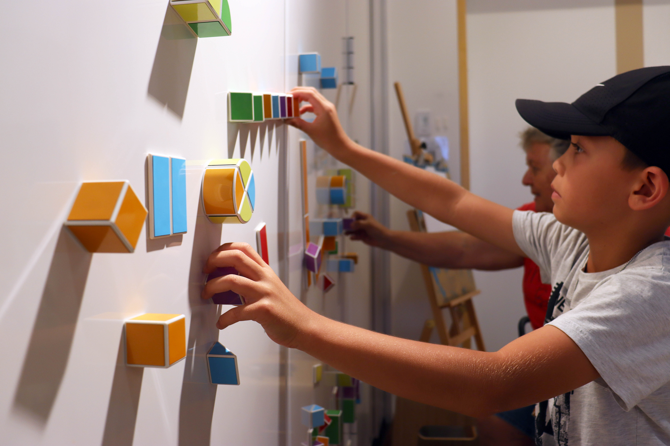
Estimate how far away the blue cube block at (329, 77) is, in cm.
105.4
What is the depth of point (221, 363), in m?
0.508
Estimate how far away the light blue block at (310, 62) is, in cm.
90.8
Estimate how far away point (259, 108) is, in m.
0.604
